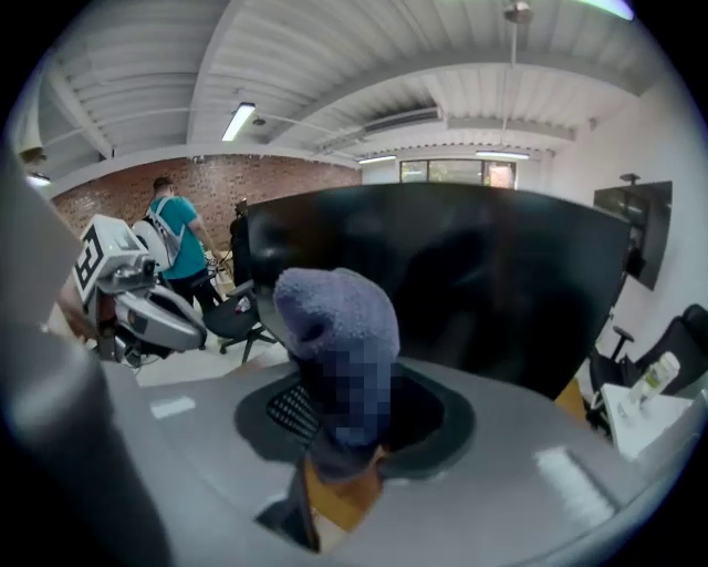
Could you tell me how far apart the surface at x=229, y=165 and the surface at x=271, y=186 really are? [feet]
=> The distance of the surface at x=229, y=165 from the surface at x=271, y=186 is about 3.4 feet.
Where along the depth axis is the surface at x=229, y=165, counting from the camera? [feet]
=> The depth of the surface at x=229, y=165 is 8.4 feet.
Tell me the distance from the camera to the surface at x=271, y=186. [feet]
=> Seen from the camera, the surface at x=271, y=186 lies at a depth of 11.0 feet.
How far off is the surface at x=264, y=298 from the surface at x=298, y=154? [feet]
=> Taking depth into account, the surface at x=298, y=154 and the surface at x=264, y=298 are 15.1 feet apart.
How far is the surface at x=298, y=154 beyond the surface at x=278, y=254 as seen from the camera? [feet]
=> Depth-wise, the surface at x=298, y=154 exceeds the surface at x=278, y=254 by 10.5 feet.
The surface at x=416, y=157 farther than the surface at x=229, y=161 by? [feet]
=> Behind the surface at x=229, y=161, at a greater camera distance, sits the surface at x=416, y=157, by 6.1 feet.
